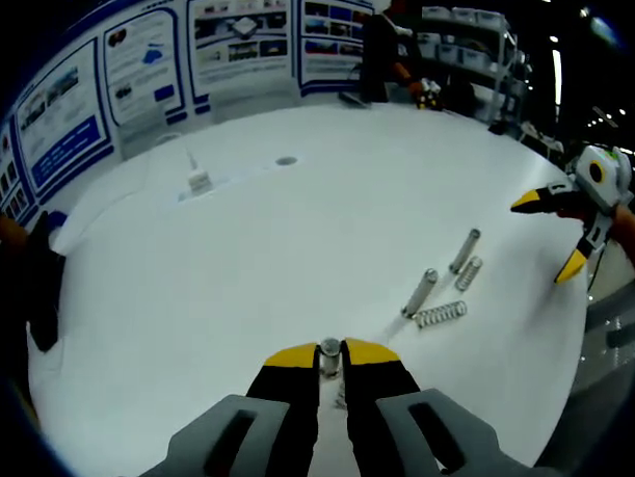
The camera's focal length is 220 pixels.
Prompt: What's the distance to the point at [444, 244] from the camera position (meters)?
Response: 0.242 metres

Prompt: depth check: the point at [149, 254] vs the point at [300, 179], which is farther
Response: the point at [300, 179]

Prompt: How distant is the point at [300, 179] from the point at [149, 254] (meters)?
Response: 0.263 metres

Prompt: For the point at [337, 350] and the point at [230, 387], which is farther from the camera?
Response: the point at [230, 387]

